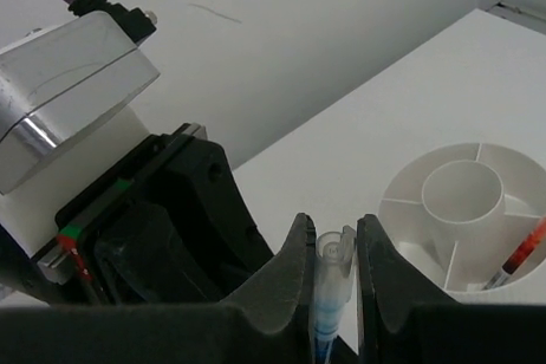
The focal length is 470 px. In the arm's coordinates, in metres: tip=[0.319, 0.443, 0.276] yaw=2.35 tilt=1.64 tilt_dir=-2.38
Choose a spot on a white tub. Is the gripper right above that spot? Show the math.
White tub: at (480, 149)
Where the gripper would land: below the image
Offset right in the image ≈ 0.072 m
Offset up in the image ≈ 0.204 m
Image right, in the arm's axes = (cos(yaw), sin(yaw)) = (cos(2.35), sin(2.35)) = (-0.703, 0.711)
Image up, in the arm's axes = (-sin(yaw), cos(yaw)) = (-0.711, -0.703)
Move = offset right × image right + offset up × image up = 0.072 × (-0.703, 0.711) + 0.204 × (-0.711, -0.703) = (-0.196, -0.092) m
Target = tip + move = (0.319, 0.443) + (-0.196, -0.092) = (0.123, 0.351) m
Length of the move = √((-0.196)² + (-0.092)²) = 0.217 m
Lined up (within 0.02 m)? 0.217 ≥ 0.02, so no
